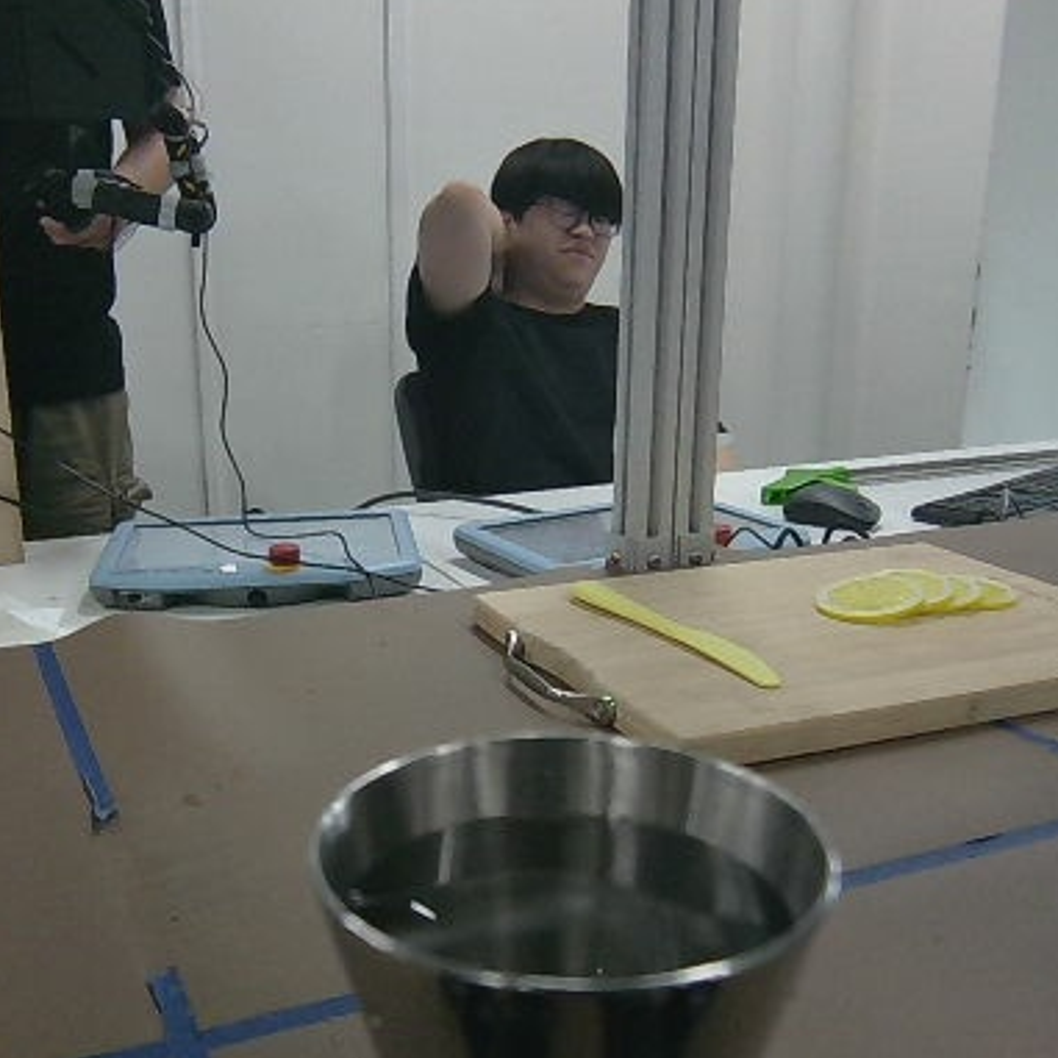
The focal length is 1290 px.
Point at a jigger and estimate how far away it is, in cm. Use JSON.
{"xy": [567, 995], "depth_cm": 15.4}
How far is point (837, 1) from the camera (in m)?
2.633
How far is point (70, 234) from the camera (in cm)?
144.4
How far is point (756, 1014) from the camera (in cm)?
16.5
